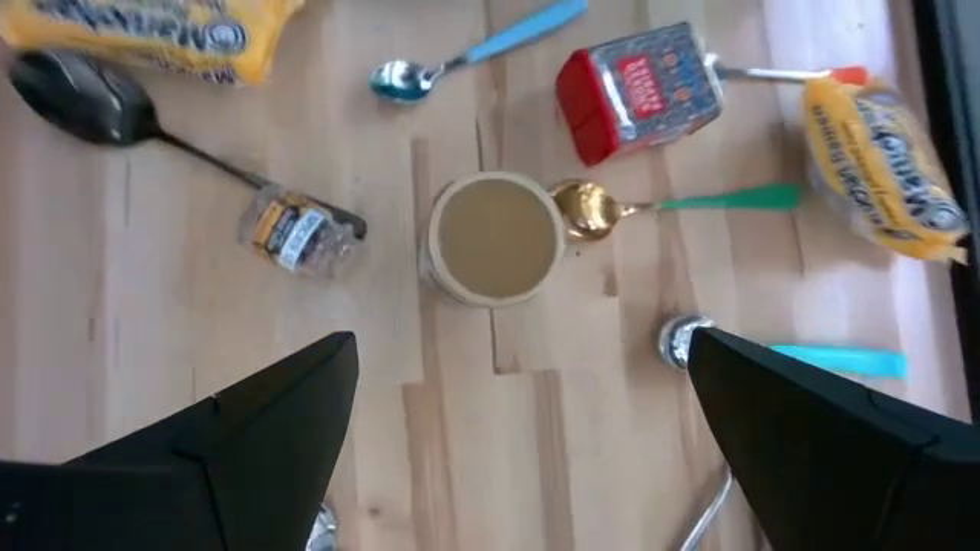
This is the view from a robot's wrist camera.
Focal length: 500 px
Measured horizontally, which side edge of the photo is a shorter distance from the seasoning jar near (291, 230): left or right?
Answer:
left
If we cropped this photo down to only its left half, would the seasoning jar still be in it?
Answer:
yes
